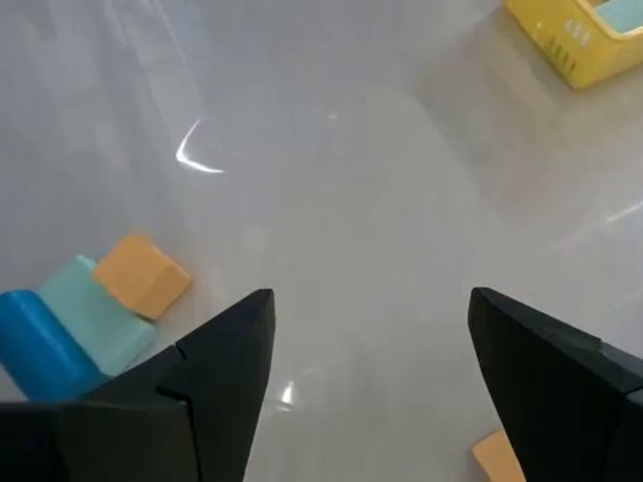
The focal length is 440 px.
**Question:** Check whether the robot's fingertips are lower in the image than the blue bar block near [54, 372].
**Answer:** No

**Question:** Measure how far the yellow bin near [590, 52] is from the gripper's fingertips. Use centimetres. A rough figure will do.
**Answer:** ~22 cm

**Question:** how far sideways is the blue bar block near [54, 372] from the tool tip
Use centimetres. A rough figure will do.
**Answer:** 14 cm left

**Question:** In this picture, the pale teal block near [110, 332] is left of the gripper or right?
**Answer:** Left

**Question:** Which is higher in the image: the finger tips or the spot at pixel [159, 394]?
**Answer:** The finger tips

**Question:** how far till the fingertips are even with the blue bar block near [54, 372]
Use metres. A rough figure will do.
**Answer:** ~0.07 m

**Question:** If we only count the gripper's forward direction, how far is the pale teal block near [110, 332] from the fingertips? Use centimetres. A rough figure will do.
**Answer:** ~8 cm

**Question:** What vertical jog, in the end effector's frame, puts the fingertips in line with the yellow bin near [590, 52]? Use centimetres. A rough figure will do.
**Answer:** 7 cm up

